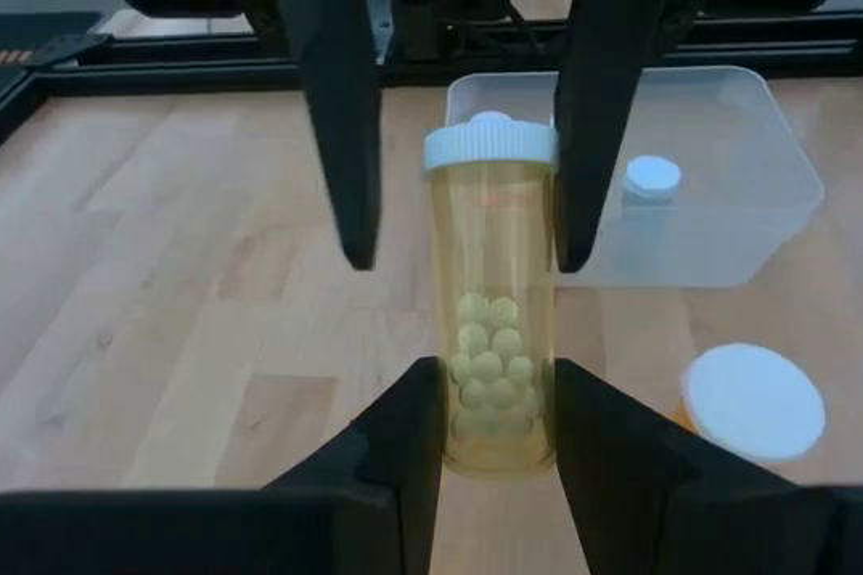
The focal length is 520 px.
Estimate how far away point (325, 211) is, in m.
0.356
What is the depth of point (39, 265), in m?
0.345
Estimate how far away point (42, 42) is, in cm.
251.9
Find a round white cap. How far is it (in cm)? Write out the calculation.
Position in the image: (651, 177)
Edge pixels: (627, 165), (675, 189)
Span in pixels = √((675 − 627)² + (189 − 165)²) = 54 px
Physical span ≈ 2.6 cm
Distance = focal length × physical span ÷ span in pixels = 520 × 2.6 ÷ 54 = 25.0 cm
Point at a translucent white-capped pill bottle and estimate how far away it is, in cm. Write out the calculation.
Position in the image: (490, 153)
Edge pixels: (490, 113), (490, 476)
Span in pixels = 476 − 113 = 363 px
Physical span ≈ 6.5 cm
Distance = focal length × physical span ÷ span in pixels = 520 × 6.5 ÷ 363 = 9.3 cm
